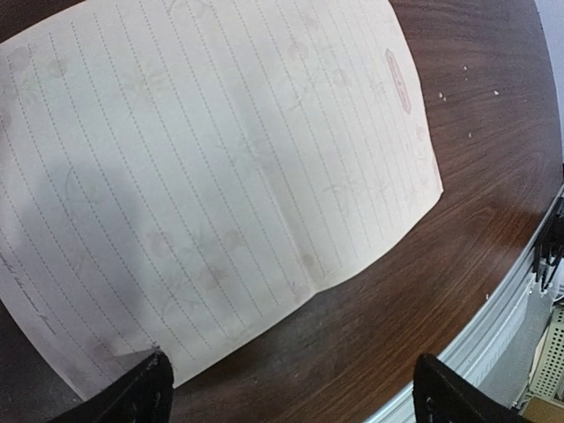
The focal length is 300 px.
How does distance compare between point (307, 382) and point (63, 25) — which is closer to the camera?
point (63, 25)

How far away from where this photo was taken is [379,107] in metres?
0.129

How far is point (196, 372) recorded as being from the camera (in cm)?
10.2

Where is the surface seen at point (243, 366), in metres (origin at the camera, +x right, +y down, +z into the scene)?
(-0.019, 0.060, 0.112)

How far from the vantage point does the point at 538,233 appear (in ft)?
1.013

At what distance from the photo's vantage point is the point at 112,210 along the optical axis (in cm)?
8.1

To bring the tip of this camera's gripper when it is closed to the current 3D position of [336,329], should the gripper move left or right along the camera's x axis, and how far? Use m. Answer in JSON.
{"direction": "right", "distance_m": 0.021}

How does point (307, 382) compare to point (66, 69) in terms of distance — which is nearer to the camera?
point (66, 69)

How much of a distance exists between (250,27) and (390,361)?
0.618 ft

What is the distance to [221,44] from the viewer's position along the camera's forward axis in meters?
0.090

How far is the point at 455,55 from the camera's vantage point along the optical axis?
160 mm

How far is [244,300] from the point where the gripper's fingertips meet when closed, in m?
0.033

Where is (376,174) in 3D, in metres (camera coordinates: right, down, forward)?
(0.040, -0.021, 0.133)

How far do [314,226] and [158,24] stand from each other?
0.096 meters

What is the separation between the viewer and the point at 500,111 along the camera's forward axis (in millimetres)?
203

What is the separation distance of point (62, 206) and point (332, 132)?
10.3 cm

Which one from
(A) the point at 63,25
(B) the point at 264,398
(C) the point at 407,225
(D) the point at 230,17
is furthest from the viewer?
(C) the point at 407,225

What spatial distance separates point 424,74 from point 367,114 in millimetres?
57

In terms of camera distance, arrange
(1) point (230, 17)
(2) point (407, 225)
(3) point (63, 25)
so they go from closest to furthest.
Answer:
(3) point (63, 25)
(1) point (230, 17)
(2) point (407, 225)

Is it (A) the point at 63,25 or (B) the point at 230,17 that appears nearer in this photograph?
(A) the point at 63,25

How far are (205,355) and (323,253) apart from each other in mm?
63

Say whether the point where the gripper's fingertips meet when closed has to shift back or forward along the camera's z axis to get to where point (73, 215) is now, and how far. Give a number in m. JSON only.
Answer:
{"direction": "back", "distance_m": 0.018}

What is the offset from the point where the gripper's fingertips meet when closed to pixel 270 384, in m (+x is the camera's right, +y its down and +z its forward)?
(-0.010, 0.021, 0.026)

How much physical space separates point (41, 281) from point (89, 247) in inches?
0.84

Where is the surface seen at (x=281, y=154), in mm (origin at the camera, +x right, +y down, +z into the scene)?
(-3, -24, 108)

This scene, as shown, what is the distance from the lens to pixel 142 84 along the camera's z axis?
8.0cm

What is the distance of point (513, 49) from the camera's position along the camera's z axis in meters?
0.223
